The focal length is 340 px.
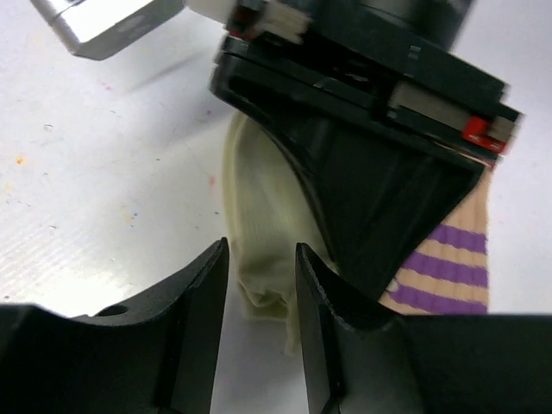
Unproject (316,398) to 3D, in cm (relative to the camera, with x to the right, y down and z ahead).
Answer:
(0.9, 4.3, 7.6)

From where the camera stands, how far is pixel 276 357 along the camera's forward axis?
0.553 feet

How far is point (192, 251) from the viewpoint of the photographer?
172 millimetres

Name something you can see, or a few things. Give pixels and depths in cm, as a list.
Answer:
- ribbed pale olive sock [259, 207]: 17.5 cm

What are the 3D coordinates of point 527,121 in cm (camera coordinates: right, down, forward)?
(19.7, -6.9, 26.0)

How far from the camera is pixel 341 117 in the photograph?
0.338 feet

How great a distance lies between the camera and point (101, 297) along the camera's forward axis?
0.156m

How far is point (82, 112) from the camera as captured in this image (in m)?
0.177

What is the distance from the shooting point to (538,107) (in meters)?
0.267

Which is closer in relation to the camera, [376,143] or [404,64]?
[404,64]

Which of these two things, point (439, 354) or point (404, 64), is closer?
point (439, 354)

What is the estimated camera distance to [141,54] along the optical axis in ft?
0.637

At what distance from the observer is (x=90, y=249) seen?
16.1 cm

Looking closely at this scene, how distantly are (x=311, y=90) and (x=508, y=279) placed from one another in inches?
7.88

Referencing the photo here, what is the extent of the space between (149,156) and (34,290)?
82 millimetres

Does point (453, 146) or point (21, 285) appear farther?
point (21, 285)

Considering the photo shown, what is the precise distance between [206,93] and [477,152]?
14.6 cm

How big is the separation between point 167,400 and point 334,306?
1.67 inches
